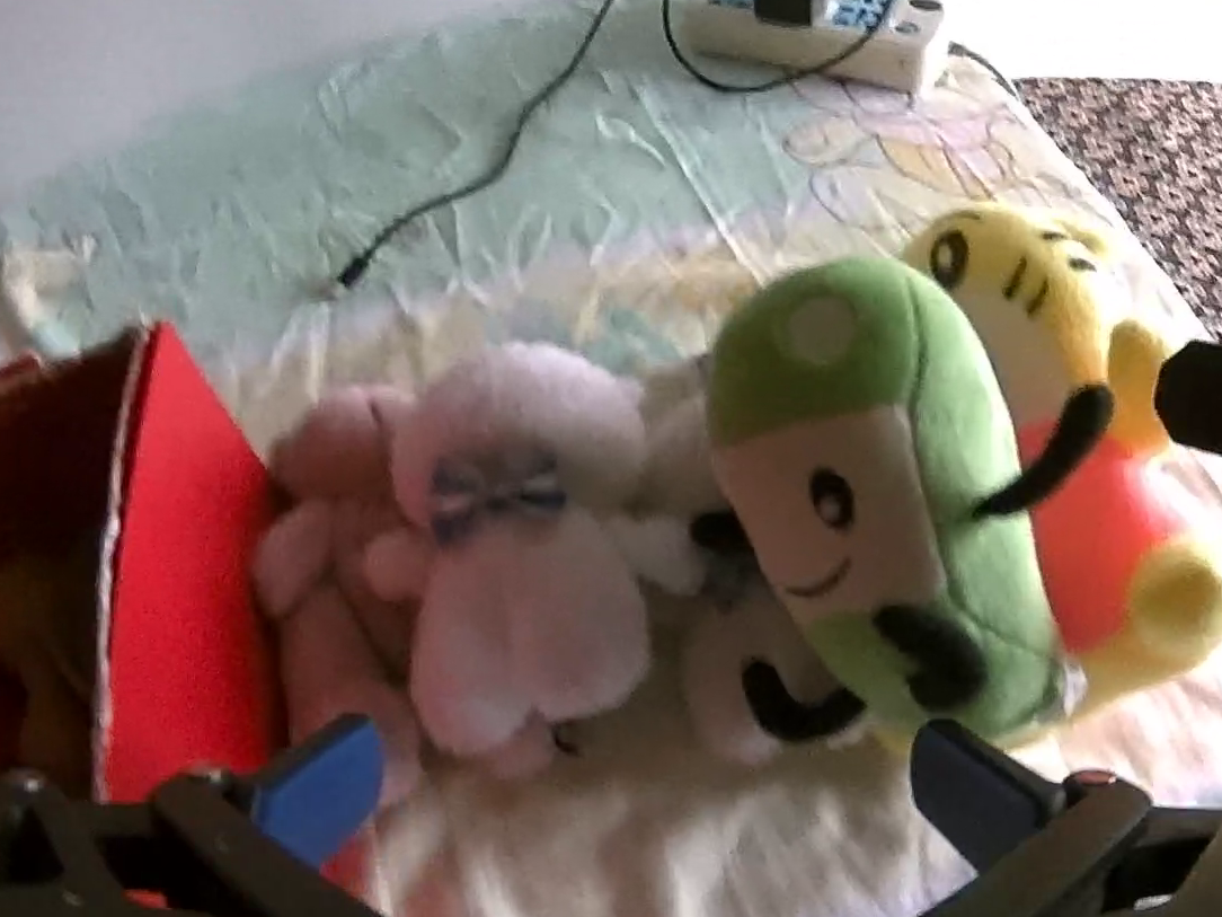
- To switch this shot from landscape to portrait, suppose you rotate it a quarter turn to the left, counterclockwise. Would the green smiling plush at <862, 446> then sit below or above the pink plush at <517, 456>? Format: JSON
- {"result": "above"}
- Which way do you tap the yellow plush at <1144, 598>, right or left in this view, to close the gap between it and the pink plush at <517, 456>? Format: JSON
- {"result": "left"}
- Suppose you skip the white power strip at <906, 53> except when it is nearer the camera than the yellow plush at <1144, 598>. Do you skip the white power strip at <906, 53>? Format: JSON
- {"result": "yes"}
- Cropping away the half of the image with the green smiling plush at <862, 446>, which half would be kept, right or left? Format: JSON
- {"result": "left"}
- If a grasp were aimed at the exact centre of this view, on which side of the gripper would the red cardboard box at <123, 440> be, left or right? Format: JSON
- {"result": "left"}
